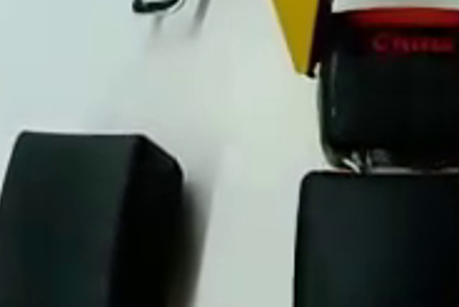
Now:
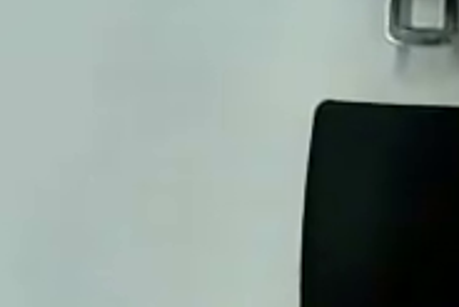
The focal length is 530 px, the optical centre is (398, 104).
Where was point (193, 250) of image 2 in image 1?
out of view
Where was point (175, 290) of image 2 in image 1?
out of view
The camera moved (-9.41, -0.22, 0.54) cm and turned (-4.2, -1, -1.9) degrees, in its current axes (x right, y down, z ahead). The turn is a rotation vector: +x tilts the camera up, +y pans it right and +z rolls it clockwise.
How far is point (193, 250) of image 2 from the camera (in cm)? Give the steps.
In image 1: out of view, so can't triangulate
Estimated depth ≈ 13.9 cm
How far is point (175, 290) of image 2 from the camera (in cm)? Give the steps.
In image 1: out of view, so can't triangulate
Estimated depth ≈ 13.4 cm
